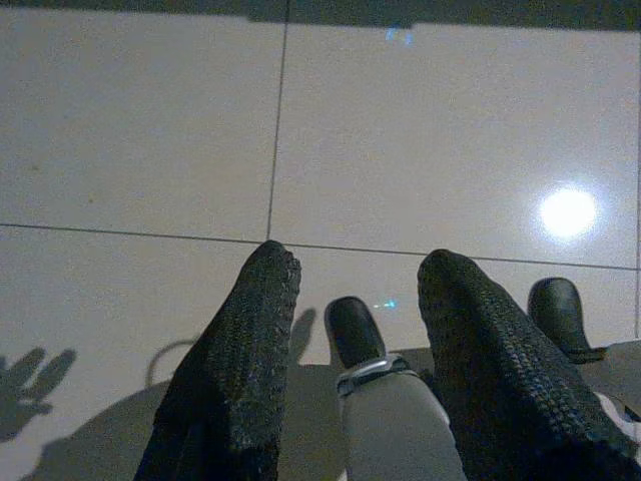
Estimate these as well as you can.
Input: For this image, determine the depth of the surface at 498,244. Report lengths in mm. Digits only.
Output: 625
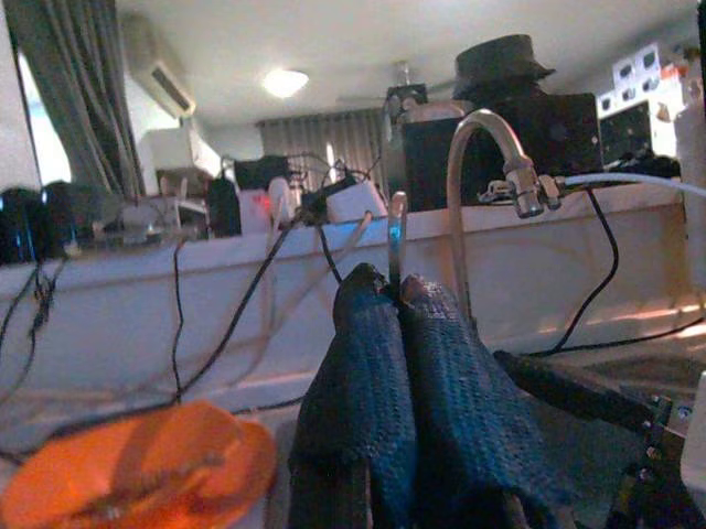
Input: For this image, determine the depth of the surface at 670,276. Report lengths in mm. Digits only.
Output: 671
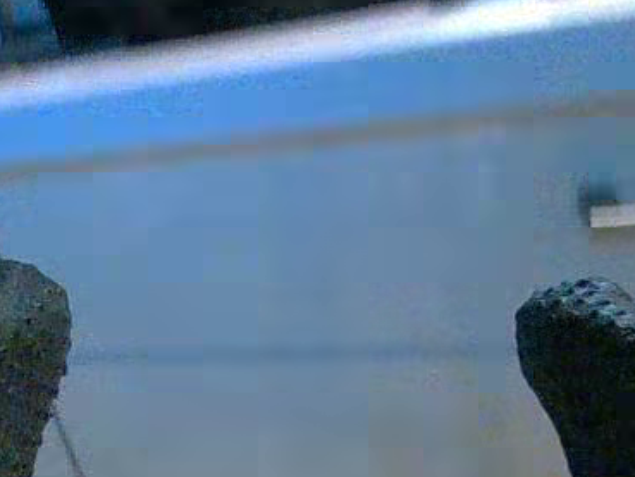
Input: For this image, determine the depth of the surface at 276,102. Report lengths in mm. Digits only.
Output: 334
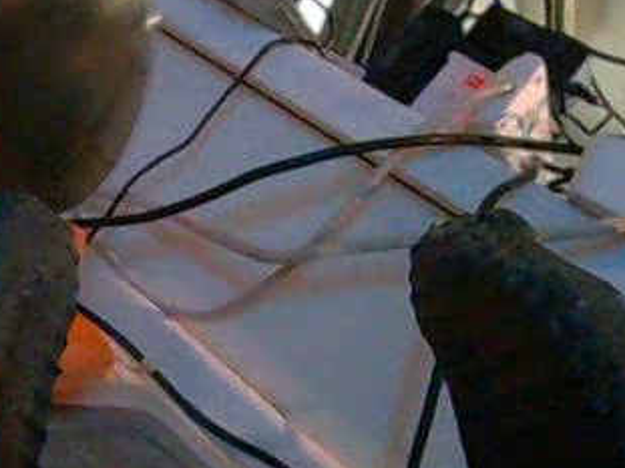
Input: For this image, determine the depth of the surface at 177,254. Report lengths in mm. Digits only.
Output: 539
